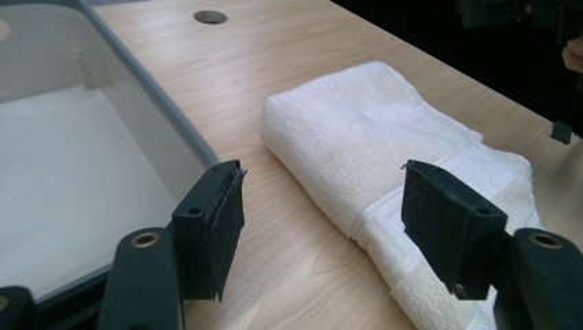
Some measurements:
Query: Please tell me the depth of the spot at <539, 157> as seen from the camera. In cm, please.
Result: 33 cm
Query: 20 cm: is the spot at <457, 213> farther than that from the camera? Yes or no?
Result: no
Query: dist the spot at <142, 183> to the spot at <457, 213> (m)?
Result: 0.22 m
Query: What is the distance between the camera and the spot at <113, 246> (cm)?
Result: 19 cm
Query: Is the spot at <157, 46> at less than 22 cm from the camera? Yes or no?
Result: no
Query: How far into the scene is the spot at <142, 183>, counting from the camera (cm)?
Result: 23 cm
